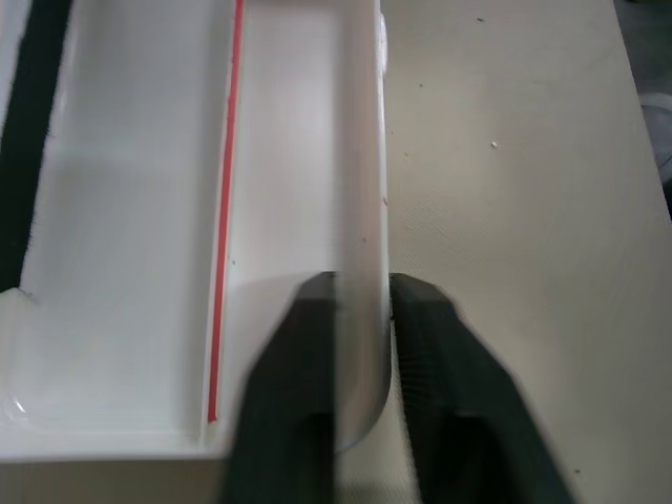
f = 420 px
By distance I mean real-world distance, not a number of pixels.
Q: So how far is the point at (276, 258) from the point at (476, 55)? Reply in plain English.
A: The actual distance between the point at (276, 258) and the point at (476, 55) is close to 9.4 centimetres.
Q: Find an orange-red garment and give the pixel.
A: The camera can't see the orange-red garment from here.
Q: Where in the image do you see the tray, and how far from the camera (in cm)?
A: (126, 209), 11.6 centimetres
